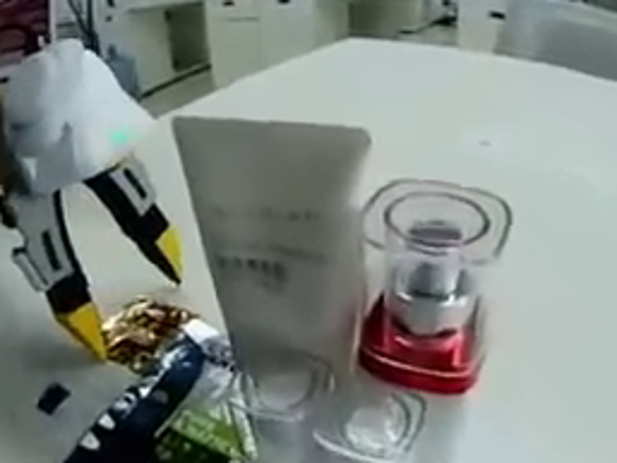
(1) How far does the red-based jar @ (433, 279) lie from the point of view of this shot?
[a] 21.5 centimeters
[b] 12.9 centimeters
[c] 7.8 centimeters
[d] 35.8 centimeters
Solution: b
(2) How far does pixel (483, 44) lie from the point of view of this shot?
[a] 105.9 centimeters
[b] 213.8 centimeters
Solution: b
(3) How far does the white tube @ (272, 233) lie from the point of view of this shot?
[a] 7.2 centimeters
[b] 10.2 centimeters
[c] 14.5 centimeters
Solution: c
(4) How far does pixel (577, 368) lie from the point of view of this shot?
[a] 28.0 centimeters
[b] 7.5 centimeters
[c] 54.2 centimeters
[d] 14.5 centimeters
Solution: a
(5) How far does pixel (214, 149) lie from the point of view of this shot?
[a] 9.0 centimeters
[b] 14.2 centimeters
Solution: b
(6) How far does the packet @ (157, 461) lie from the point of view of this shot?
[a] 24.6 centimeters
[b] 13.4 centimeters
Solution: a
